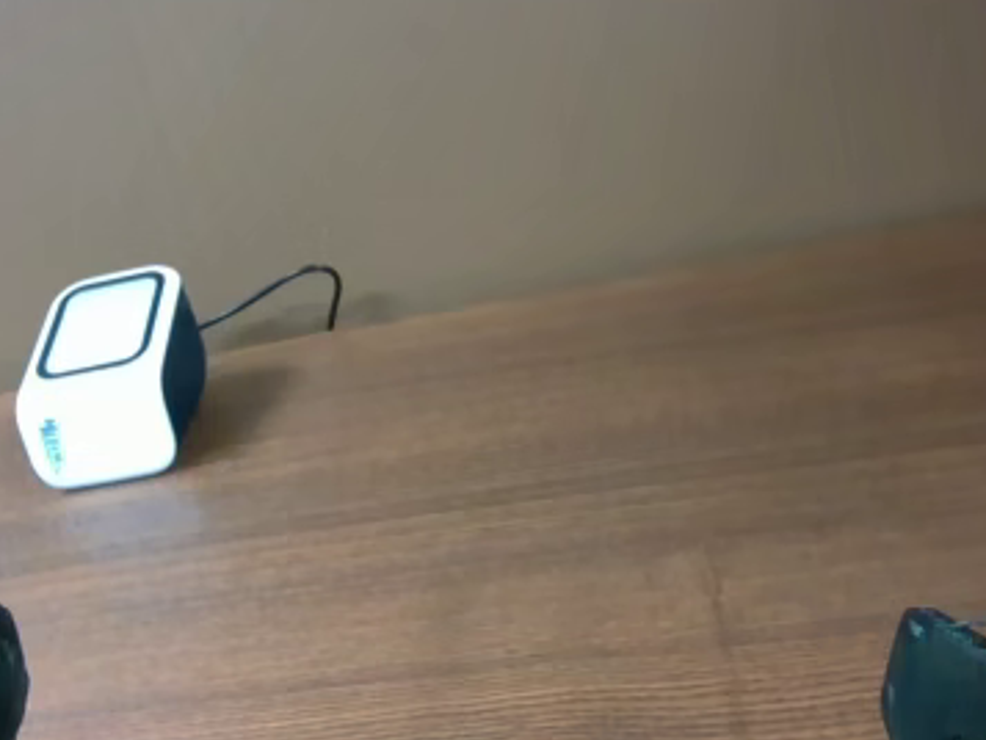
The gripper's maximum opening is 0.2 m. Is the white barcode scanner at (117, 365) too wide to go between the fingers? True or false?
false

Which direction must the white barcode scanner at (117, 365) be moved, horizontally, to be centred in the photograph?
right

